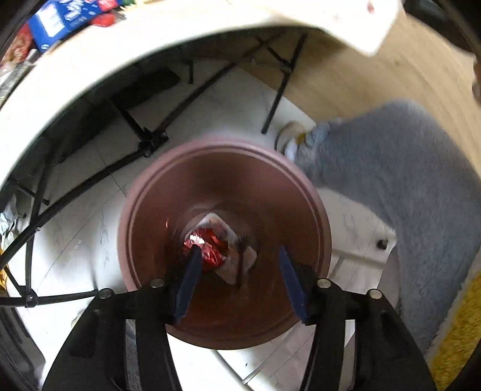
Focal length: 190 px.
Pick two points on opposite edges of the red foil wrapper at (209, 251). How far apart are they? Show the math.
Physical span ≈ 9.7 cm
Edge pixels: (189, 234), (222, 263)
Span in the image = sqrt((222 - 189)^2 + (263 - 234)^2) = 44 px
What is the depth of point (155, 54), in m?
0.067
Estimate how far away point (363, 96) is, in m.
0.496
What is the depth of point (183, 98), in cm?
66.3
